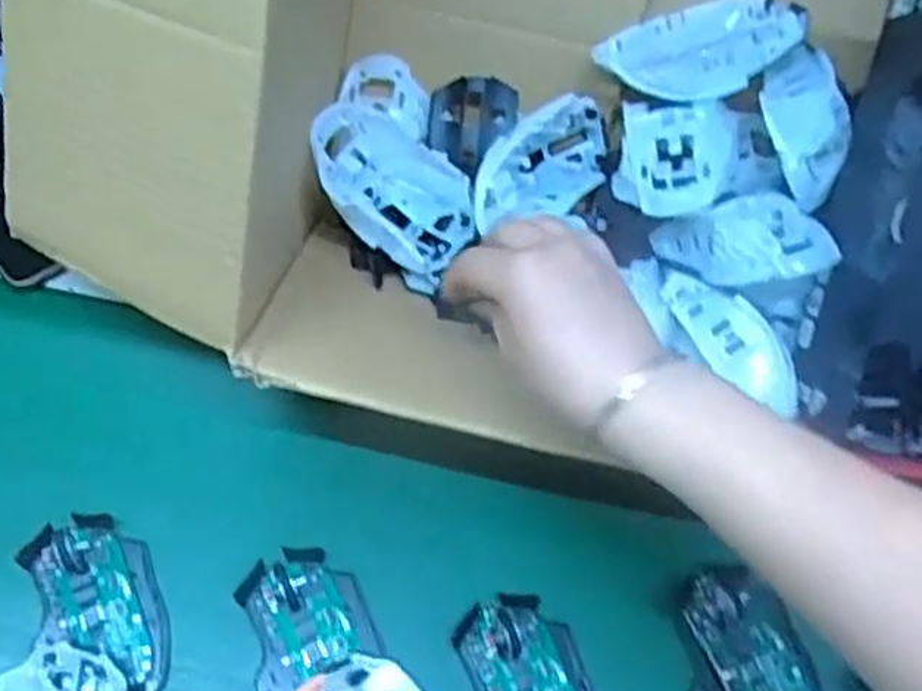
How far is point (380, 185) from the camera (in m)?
0.540
